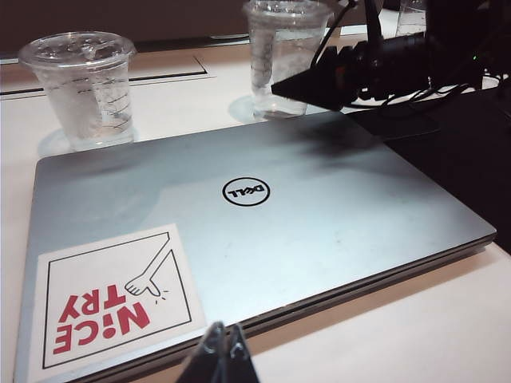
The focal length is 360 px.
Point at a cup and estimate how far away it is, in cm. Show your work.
Location: (81, 67)
Endpoints: (73, 32), (93, 148)
Span in the image = sqrt((93 - 73)^2 + (148 - 32)^2) = 118 px
Actual span: about 10.7 cm
Depth = focal length * actual span / span in the image = 360 * 10.7 / 118 = 32.6 cm
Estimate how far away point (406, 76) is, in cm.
33.0
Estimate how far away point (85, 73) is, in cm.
30.4
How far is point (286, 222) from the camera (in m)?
0.277
